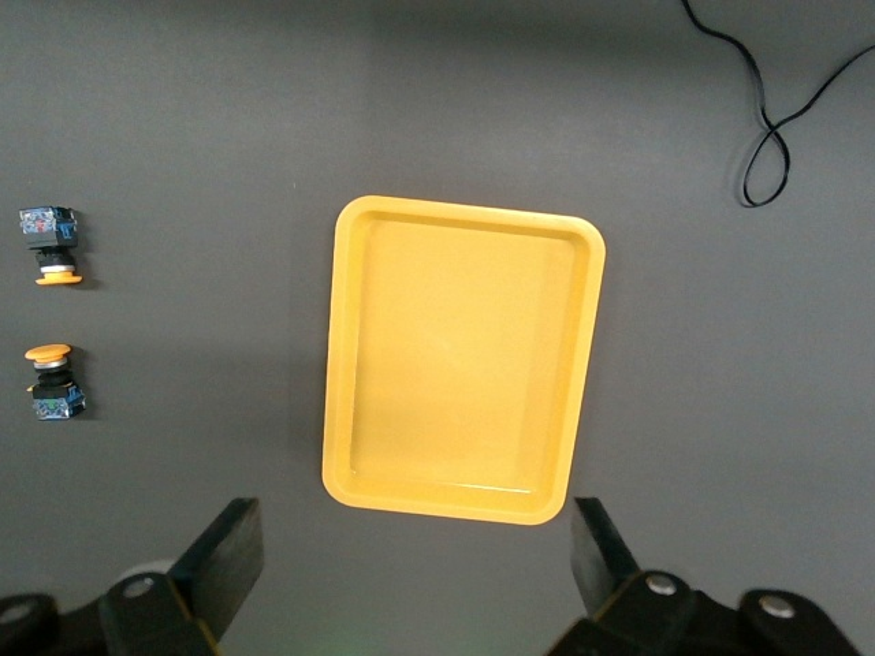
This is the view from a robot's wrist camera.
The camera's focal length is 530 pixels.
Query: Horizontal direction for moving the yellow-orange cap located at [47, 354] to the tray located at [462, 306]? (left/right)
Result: right
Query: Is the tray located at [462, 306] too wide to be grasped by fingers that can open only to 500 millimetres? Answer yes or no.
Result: no
